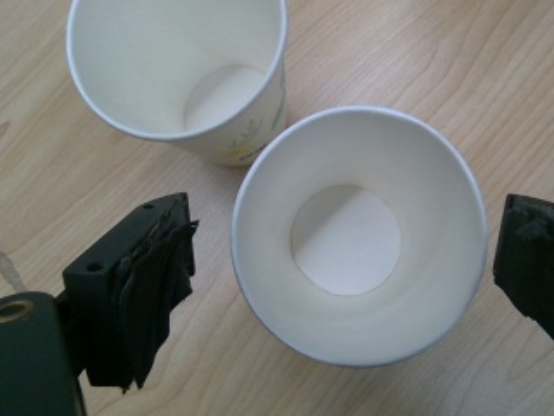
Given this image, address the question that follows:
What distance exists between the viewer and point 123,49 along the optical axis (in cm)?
14.7

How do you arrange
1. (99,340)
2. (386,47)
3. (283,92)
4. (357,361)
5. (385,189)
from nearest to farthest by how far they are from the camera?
(99,340), (357,361), (283,92), (385,189), (386,47)

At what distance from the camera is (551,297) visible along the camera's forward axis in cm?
7.5

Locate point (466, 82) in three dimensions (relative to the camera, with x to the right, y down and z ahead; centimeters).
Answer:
(9.5, -6.3, 18.1)

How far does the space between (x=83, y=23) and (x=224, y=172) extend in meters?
0.09

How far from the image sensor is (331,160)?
150 mm

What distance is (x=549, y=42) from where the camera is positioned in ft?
0.58

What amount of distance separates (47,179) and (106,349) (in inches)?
6.79

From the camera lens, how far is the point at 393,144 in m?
0.12

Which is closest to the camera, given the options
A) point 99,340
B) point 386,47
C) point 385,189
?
point 99,340

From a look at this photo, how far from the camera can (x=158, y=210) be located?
88mm

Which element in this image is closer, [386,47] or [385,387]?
[385,387]

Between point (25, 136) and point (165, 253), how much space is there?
18.2cm

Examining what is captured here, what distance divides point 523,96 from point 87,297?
0.20m

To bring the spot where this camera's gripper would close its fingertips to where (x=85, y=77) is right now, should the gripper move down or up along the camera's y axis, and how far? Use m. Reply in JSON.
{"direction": "up", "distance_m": 0.045}

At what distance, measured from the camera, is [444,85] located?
0.18m

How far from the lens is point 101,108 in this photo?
0.398 ft

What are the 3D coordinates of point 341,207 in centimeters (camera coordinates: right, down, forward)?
(3.2, 0.0, 18.3)

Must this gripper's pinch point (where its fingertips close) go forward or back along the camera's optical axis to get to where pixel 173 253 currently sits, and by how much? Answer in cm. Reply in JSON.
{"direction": "back", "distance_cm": 2.4}

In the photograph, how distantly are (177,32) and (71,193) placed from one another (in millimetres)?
103

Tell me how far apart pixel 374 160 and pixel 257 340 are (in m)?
0.10

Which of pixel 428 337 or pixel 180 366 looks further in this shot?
pixel 180 366

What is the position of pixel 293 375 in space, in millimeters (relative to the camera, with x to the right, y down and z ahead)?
(8, 79, 177)

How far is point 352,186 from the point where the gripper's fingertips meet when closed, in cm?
7.5

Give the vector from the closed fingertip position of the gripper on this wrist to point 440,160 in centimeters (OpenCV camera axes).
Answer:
(3.2, -1.7, 0.3)

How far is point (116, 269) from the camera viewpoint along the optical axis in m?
0.07

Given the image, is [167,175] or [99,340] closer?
[99,340]
